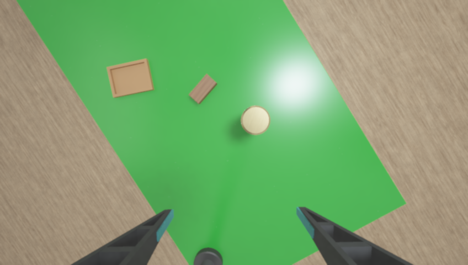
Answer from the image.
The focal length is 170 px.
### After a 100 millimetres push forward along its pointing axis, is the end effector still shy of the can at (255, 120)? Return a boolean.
True

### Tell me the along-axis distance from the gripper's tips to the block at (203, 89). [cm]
Around 39.6 centimetres.

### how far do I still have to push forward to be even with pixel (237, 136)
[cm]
Around 40.6 centimetres.

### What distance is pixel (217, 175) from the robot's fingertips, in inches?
Around 16.8 inches.

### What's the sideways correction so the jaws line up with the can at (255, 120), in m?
0.049 metres to the right.

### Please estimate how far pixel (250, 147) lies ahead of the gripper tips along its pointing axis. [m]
Around 0.403 metres.

